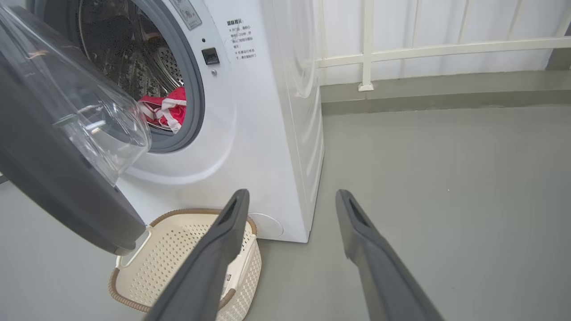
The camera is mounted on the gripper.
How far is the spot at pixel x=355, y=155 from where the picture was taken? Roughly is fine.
around 0.83 m
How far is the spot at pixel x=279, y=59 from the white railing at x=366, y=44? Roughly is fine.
around 0.85 m
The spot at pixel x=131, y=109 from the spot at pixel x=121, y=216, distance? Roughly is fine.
around 0.15 m
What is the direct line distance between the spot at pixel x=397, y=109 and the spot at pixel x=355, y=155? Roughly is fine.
around 0.39 m
